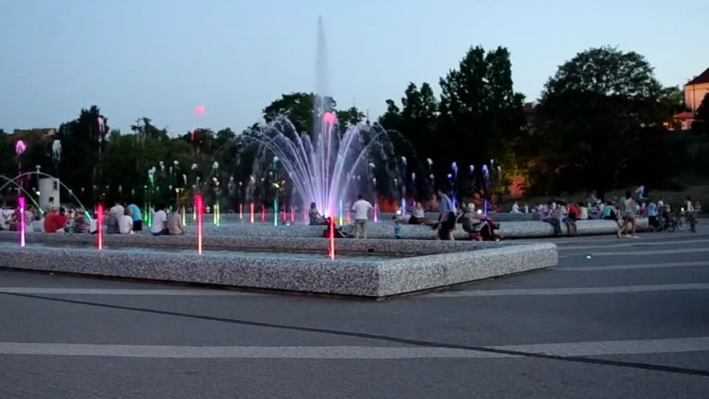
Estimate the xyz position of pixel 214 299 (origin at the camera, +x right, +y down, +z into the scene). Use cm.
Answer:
(-218, 156, 1212)

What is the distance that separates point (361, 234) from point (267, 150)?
35.0m

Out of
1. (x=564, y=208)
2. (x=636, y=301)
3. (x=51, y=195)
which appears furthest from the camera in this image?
(x=51, y=195)

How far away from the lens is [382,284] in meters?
11.6

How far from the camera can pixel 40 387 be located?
6.42m

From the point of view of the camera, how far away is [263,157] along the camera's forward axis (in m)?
60.0

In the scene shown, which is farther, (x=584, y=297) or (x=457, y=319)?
(x=584, y=297)

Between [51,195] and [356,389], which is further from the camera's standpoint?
[51,195]

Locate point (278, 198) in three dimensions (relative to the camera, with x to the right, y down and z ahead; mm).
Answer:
(-6701, -89, 69371)

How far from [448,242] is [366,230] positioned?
880 centimetres

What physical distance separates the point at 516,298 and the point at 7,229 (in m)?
26.7

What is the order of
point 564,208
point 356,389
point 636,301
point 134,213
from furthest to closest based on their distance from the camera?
point 564,208 → point 134,213 → point 636,301 → point 356,389

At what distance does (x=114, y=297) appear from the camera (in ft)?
41.1

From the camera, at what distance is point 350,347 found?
8.21 m

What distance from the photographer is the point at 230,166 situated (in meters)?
77.4

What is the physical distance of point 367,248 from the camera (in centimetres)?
1786

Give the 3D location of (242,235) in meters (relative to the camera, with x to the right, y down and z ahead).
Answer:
(-3.50, 1.12, 24.41)

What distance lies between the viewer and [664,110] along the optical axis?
246 ft

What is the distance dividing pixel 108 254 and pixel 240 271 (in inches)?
136

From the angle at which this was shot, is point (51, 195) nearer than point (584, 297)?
No

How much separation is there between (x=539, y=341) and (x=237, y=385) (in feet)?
11.8

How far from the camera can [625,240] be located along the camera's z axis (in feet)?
89.4

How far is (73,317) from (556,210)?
30.7m
